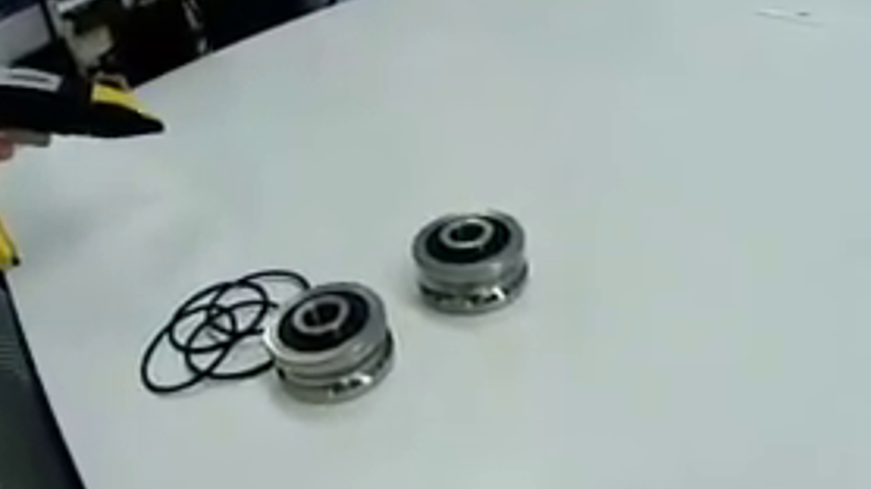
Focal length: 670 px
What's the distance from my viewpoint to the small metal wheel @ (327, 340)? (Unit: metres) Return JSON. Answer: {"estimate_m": 0.208}
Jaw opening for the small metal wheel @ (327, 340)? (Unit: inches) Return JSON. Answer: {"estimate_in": 1.5}
